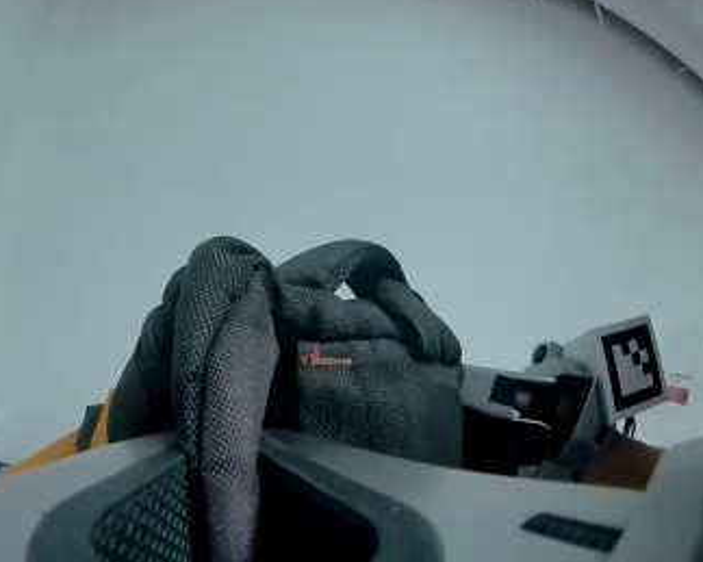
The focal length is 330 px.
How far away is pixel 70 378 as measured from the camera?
2.669ft

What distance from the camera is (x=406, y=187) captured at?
1.095 m

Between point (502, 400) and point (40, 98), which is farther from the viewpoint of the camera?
point (40, 98)

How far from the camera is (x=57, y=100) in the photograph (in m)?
0.777

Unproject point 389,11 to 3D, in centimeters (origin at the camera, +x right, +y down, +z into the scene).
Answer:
(21.8, -100.7, 108.6)

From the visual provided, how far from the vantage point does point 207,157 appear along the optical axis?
3.081 ft

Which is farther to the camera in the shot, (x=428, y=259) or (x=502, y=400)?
(x=428, y=259)

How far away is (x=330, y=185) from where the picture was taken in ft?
3.401

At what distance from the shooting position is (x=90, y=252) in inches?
32.97

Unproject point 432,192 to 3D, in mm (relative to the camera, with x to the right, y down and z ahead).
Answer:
(277, -289, 1116)

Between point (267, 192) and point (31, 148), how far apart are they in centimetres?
93.0

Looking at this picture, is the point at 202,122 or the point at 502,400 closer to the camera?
the point at 502,400

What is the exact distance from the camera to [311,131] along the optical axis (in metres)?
1.021

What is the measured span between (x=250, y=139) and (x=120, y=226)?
0.525 meters

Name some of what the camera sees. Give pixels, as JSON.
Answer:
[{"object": "mesh shoulder strap", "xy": [226, 361]}]

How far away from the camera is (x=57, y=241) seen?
0.803m

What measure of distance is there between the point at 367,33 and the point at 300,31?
0.247 meters

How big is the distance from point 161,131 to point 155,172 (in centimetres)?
15.1
